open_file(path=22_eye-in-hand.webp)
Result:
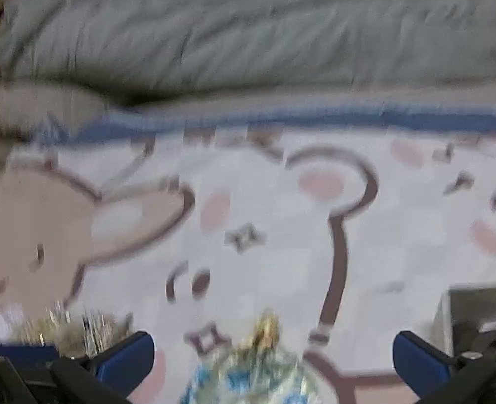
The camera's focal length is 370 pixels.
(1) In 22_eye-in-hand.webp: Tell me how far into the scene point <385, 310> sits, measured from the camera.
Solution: Roughly 0.252 metres.
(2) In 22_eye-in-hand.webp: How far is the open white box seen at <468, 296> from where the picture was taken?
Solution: The depth is 0.200 metres.
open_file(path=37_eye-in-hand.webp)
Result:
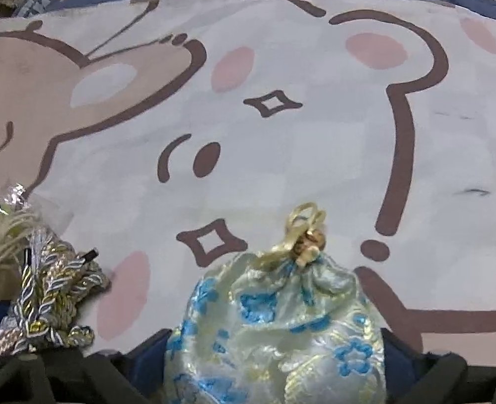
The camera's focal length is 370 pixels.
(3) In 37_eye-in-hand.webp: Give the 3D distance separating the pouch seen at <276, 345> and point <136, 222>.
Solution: It comes to 0.124 metres.
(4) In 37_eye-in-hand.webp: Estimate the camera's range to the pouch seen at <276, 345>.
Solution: About 0.111 metres.
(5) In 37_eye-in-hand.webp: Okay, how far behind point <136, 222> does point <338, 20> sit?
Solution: 0.069 metres behind.
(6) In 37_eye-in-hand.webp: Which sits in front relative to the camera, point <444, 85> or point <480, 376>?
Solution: Should be point <480, 376>.
